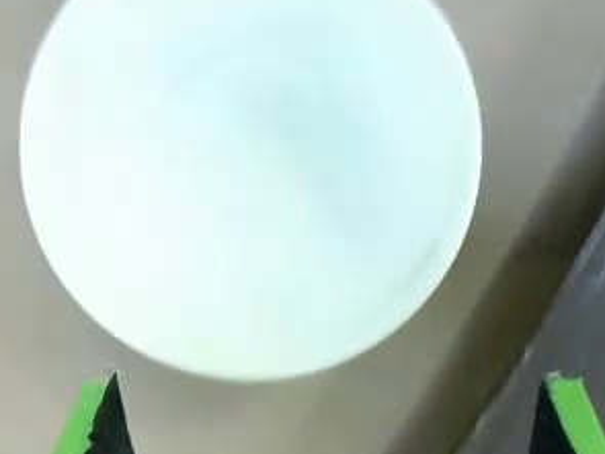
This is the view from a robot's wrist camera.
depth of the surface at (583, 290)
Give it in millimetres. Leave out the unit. 234
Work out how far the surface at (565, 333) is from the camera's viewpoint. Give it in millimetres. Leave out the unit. 237
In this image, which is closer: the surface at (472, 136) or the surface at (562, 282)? surface at (472, 136)
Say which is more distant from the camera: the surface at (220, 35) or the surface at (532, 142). surface at (532, 142)
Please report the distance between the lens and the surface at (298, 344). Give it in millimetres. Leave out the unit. 190
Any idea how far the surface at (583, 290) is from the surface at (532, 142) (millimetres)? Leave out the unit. 52
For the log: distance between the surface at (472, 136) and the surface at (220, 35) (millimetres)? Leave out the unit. 67
